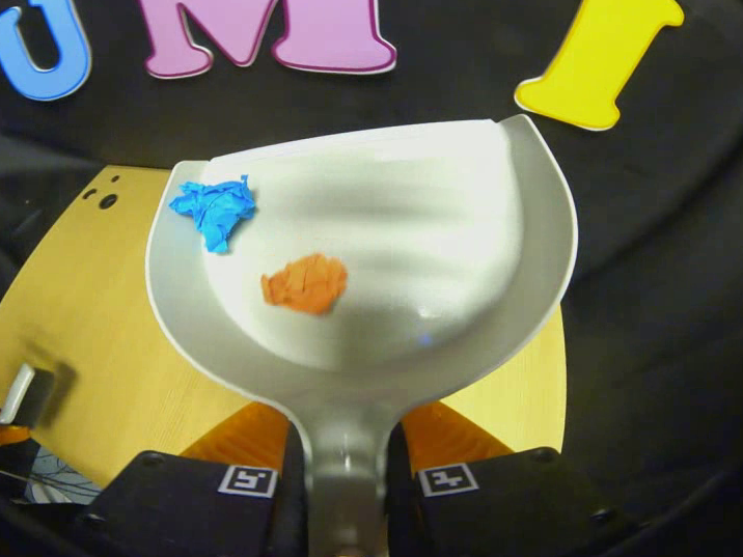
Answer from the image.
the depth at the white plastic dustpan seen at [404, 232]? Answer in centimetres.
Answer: ~17.3cm
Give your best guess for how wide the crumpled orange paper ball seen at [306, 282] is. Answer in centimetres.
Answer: ~4.2cm
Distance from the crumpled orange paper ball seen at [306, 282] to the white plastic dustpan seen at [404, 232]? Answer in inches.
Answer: ~2.3in
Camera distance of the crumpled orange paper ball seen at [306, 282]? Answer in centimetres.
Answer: ~17.2cm
